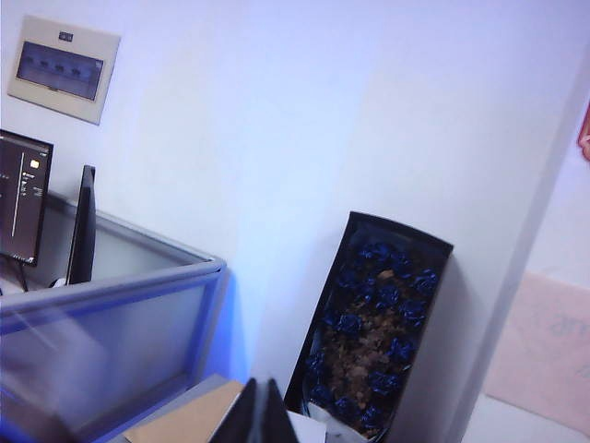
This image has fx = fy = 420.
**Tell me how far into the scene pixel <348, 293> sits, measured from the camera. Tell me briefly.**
From the lens, pixel <348, 293> is about 87.5 cm away.

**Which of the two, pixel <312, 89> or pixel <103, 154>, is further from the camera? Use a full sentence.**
Looking at pixel <312, 89> and pixel <103, 154>, the one further back is pixel <103, 154>.

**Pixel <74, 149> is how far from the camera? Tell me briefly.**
The picture puts pixel <74, 149> at a depth of 127.0 cm.

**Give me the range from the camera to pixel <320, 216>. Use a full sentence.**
Seen from the camera, pixel <320, 216> lies at a depth of 99.6 cm.

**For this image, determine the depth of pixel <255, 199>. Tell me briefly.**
From the lens, pixel <255, 199> is about 105.6 cm away.

